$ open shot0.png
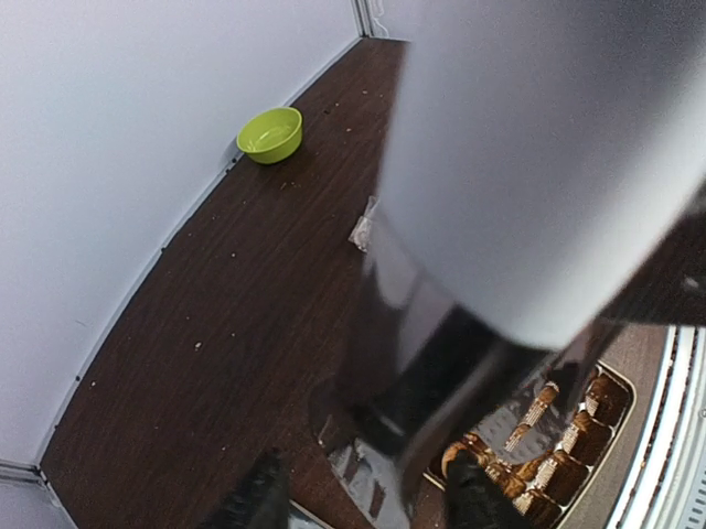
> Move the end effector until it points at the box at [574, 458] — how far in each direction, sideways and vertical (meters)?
0.205 to the right; 0.198 down
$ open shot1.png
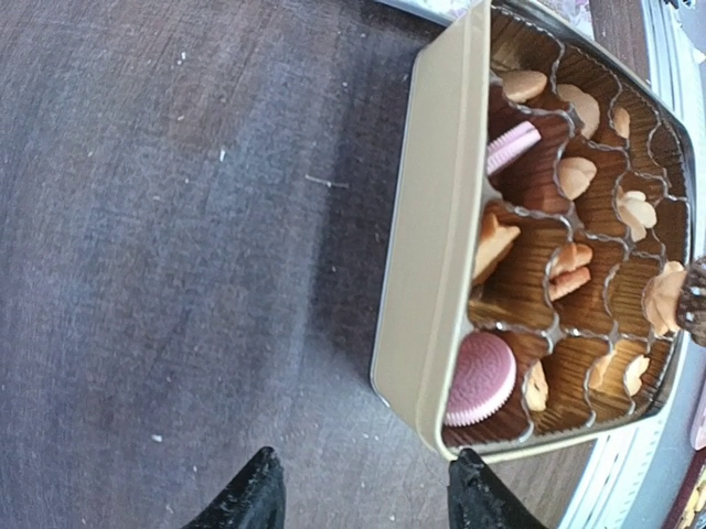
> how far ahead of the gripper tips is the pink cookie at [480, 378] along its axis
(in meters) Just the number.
0.042
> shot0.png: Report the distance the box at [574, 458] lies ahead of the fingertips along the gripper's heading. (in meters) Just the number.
0.134
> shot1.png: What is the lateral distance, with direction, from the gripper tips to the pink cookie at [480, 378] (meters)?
0.043 to the right
